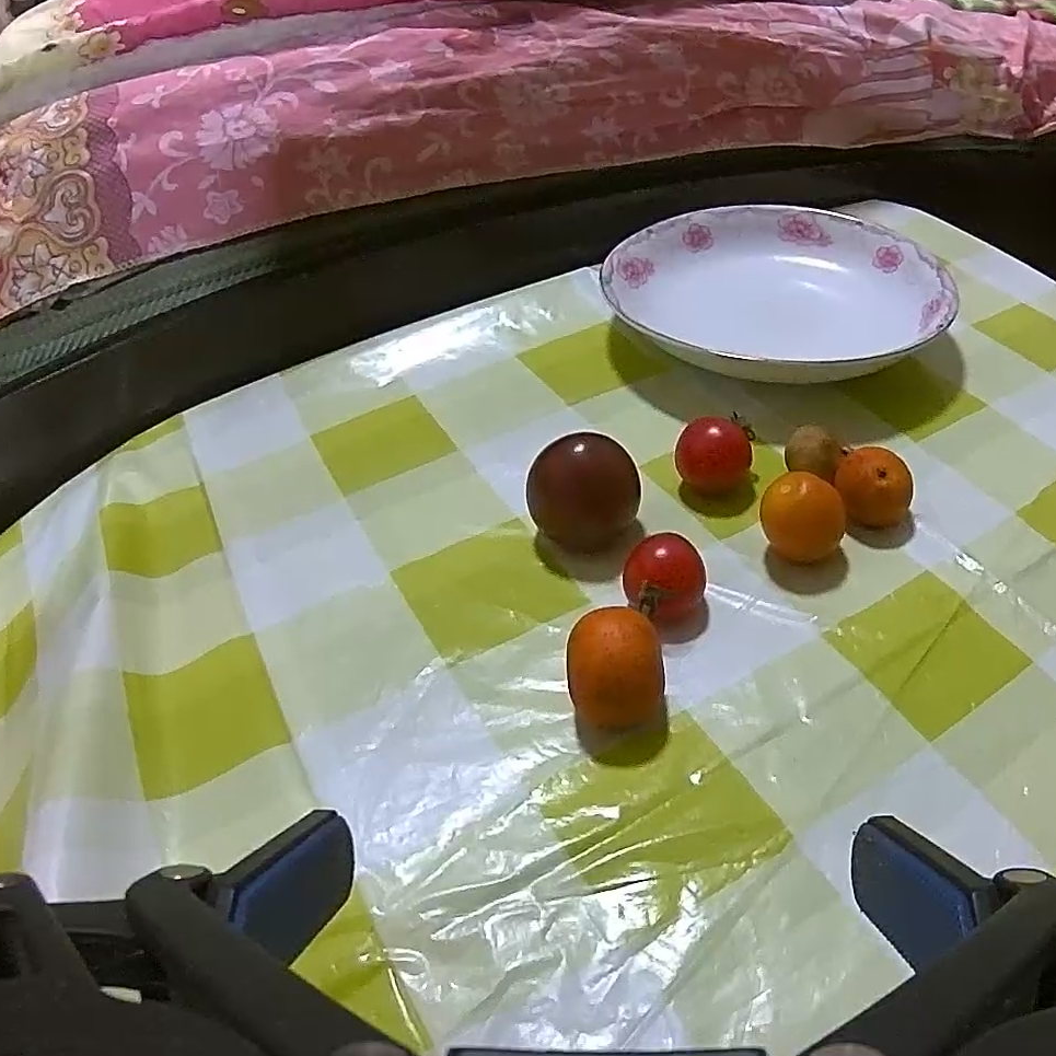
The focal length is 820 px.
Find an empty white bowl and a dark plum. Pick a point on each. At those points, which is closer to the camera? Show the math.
Empty white bowl: pixel (778, 290), depth ≈ 42.4 cm
Dark plum: pixel (582, 489), depth ≈ 28.8 cm
Compare the depths: 28.8 < 42.4
Answer: dark plum
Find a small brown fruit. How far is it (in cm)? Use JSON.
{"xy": [813, 448], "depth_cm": 31.2}
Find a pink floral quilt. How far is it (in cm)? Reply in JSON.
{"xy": [490, 72], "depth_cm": 37.5}
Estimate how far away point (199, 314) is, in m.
0.380
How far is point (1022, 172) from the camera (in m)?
0.553
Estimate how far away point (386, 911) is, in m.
0.212
